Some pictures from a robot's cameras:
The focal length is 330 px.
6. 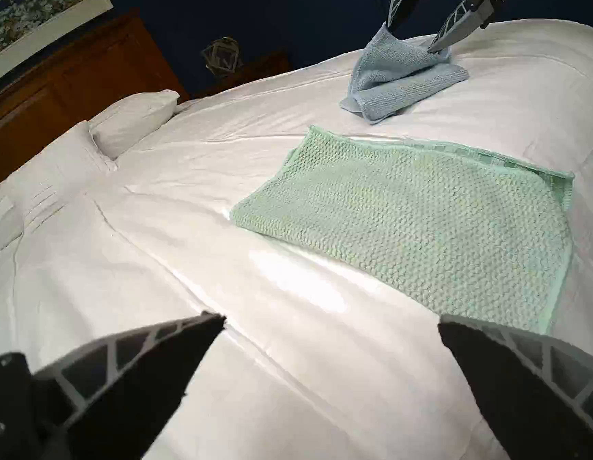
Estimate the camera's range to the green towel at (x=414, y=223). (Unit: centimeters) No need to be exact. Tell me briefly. The camera is 22 cm from the green towel at (x=414, y=223).
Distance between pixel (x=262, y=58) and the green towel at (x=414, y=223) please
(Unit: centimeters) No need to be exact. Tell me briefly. I'd say 191 cm.
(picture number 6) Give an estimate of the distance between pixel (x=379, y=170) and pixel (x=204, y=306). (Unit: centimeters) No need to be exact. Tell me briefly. About 18 cm apart.
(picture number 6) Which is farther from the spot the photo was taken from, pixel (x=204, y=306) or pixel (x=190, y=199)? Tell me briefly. The more distant is pixel (x=190, y=199).
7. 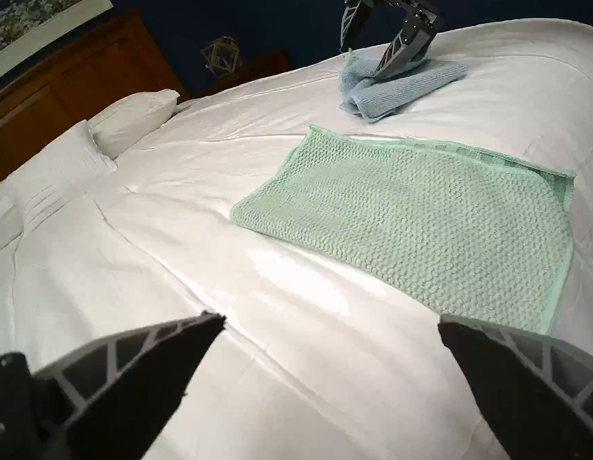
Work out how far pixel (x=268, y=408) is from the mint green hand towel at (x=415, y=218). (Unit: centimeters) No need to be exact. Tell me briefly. About 15 cm, straight-line.
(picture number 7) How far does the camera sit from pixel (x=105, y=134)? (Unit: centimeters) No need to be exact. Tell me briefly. That's 122 cm.
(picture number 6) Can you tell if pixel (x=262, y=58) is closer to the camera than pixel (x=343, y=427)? no
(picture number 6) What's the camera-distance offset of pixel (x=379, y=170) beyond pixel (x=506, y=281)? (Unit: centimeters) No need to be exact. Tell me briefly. Looks like 10 cm.
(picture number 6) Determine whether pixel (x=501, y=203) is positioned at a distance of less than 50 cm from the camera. yes
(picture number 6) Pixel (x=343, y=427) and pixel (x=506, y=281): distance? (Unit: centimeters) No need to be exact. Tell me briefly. 13 cm or so.
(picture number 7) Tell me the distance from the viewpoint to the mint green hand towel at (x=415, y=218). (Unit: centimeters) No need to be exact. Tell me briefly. Its depth is about 23 cm.
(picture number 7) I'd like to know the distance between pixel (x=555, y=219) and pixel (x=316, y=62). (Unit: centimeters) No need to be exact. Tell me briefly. Somewhere around 183 cm.
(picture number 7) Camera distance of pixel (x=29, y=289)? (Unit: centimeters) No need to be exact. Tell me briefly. That's 48 cm.
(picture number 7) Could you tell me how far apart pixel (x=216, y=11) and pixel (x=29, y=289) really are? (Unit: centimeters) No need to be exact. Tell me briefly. I get 202 cm.
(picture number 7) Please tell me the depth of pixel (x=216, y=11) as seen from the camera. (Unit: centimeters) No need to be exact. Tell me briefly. Looks like 192 cm.
